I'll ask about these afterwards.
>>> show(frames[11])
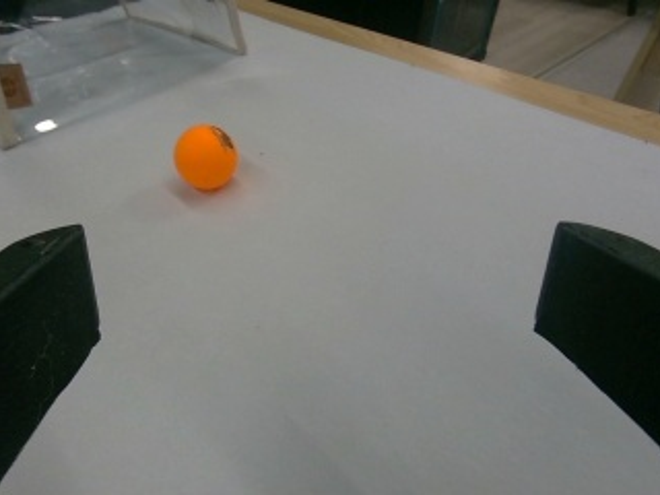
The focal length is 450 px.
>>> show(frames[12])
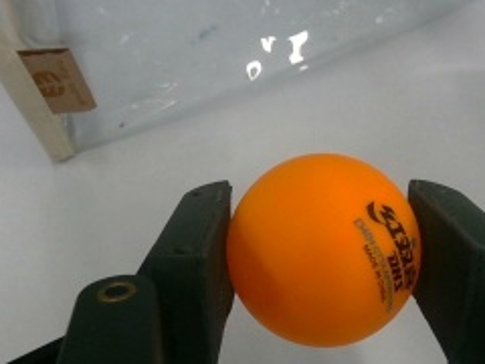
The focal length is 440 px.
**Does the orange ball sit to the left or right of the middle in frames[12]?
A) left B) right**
B

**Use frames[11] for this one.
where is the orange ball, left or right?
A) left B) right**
A

